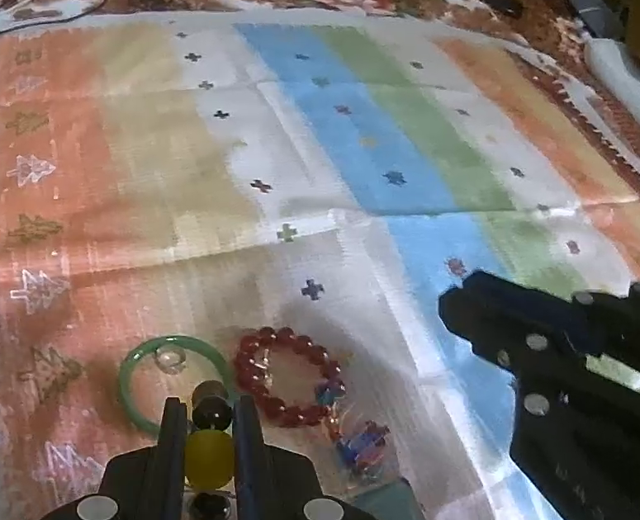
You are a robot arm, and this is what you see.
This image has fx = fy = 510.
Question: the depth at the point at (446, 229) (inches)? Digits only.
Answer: 18.0

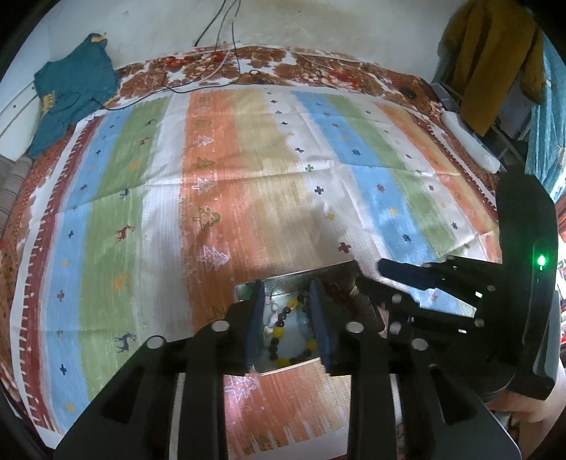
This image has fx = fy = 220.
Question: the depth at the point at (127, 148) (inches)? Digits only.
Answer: 14.0

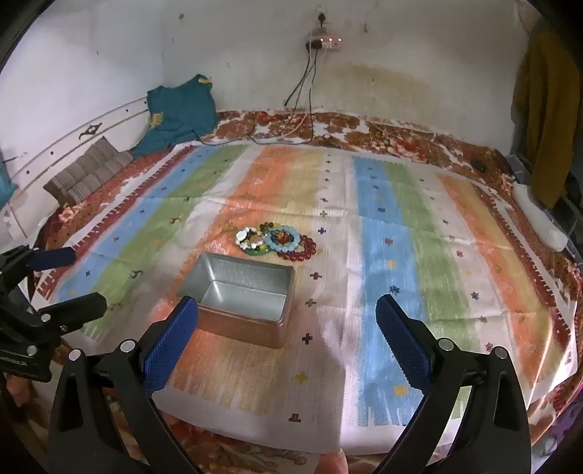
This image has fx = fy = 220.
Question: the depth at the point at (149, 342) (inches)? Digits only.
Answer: 2.7

